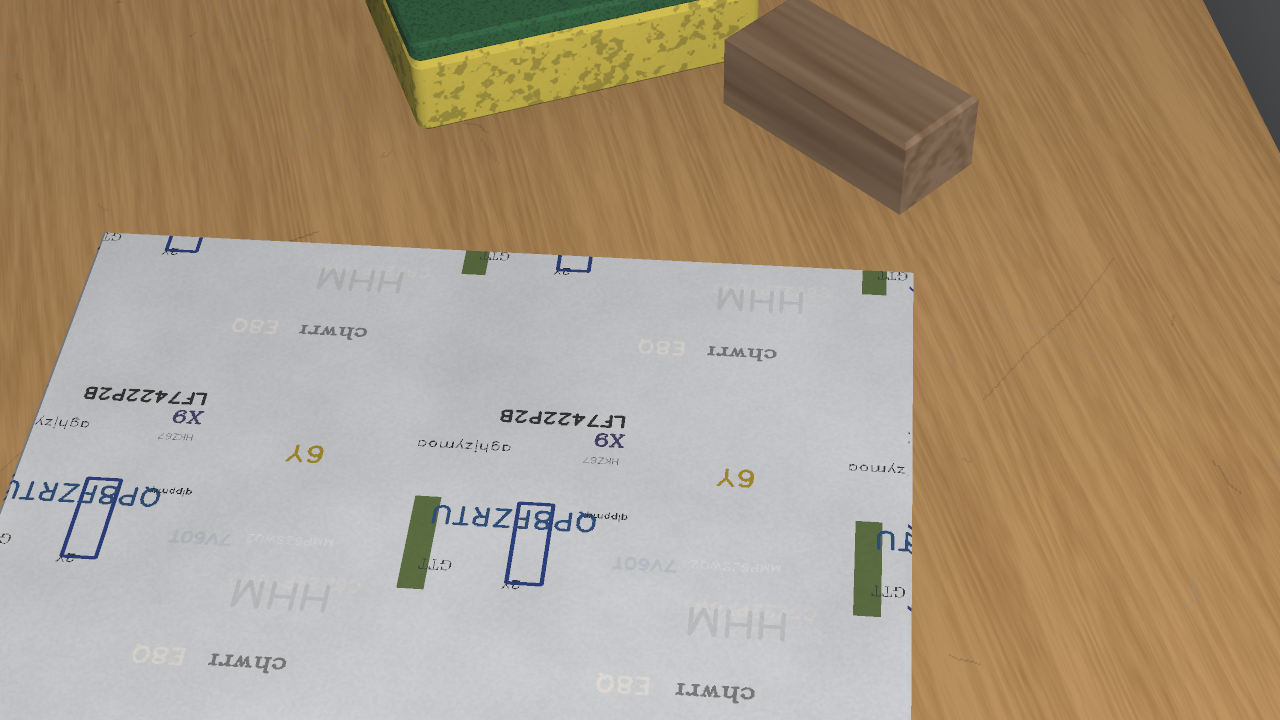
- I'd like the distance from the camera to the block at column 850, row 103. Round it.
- 57 cm.
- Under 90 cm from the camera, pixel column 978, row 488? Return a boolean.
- True
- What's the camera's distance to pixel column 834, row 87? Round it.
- 57 cm.
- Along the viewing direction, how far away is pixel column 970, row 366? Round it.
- 53 cm.
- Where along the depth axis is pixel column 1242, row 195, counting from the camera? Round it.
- 58 cm.
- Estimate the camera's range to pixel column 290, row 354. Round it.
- 45 cm.
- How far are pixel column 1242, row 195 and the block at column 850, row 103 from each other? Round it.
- 10 cm.
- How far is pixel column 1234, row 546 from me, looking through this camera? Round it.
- 50 cm.
